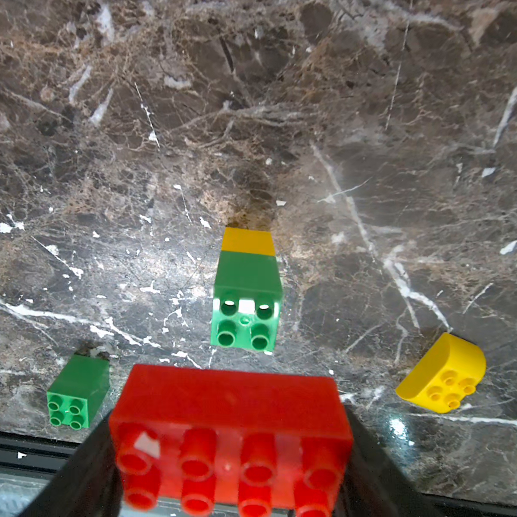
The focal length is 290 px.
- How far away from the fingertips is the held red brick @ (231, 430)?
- 0.9 inches
